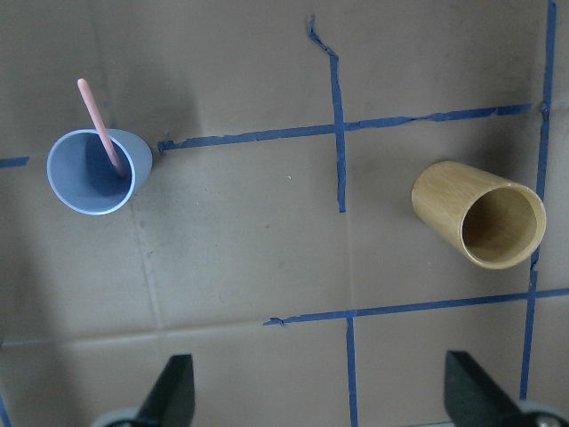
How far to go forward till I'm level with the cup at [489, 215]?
about 11.5 in

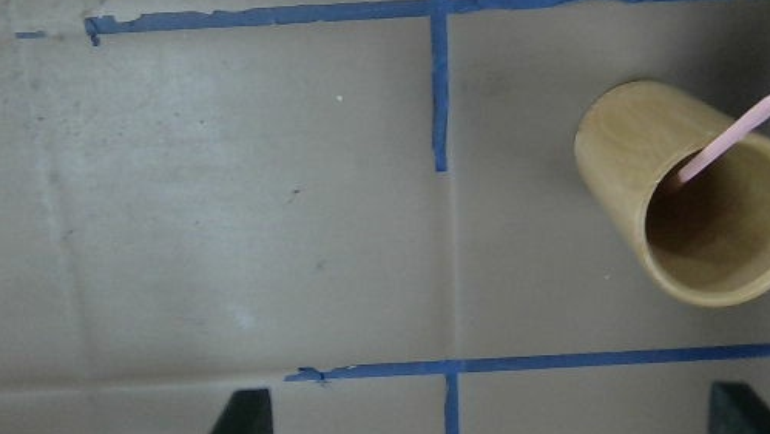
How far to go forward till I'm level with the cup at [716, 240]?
about 8.5 in

